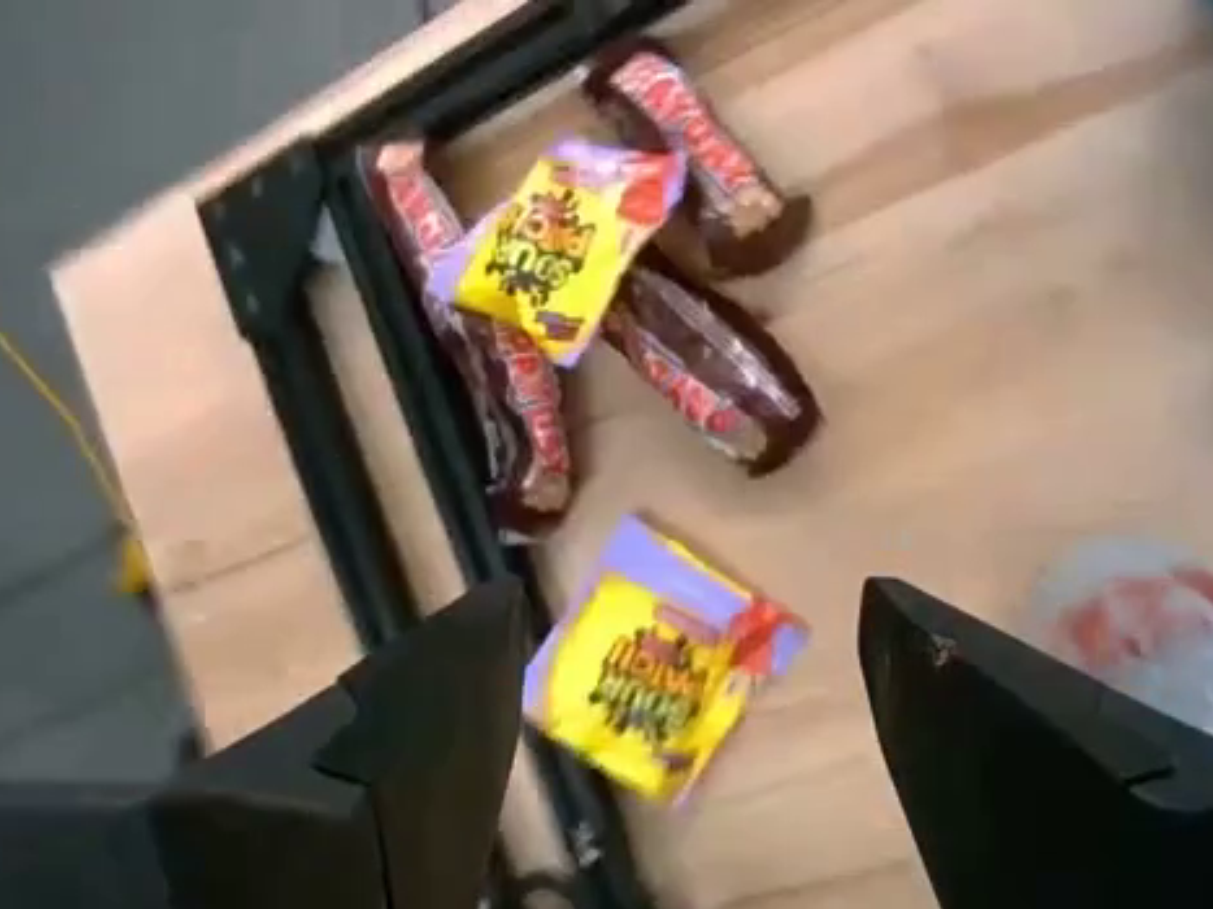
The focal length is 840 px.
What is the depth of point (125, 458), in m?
0.385
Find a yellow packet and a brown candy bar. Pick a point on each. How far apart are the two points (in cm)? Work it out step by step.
Yellow packet: pixel (531, 271), depth ≈ 27.6 cm
Brown candy bar: pixel (751, 219), depth ≈ 27.0 cm
Offset in the image plane ≈ 7.3 cm
Depth offset = 27.6 − 27.0 = 0.6 cm
Total distance = √(offset in the image plane² + depth offset²) = √(7.3² + 0.6²) = 7.3 cm
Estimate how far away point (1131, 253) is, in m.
0.256
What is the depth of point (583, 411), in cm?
31.4
